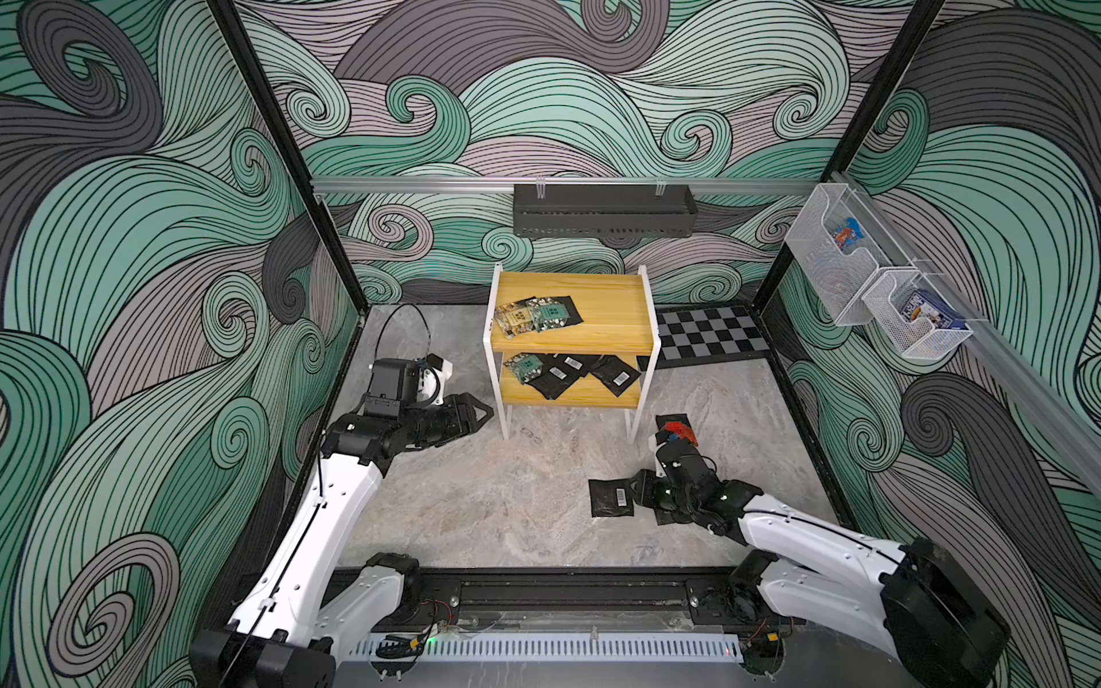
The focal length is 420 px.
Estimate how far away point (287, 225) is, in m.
0.923
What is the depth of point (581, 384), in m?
0.865
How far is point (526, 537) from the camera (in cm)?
82.6
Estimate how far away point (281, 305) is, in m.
0.907
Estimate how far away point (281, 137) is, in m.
0.875
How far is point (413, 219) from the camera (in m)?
1.072
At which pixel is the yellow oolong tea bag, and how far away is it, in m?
(514, 318), 0.743 m
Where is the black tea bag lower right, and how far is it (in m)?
(616, 373), 0.877 m
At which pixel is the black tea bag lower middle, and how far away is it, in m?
(604, 367), 0.886 m
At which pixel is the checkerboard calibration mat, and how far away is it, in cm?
(686, 334), 111.8 cm
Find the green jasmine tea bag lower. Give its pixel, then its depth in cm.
(526, 367), 88.6 cm
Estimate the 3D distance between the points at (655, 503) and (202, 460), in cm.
77.8
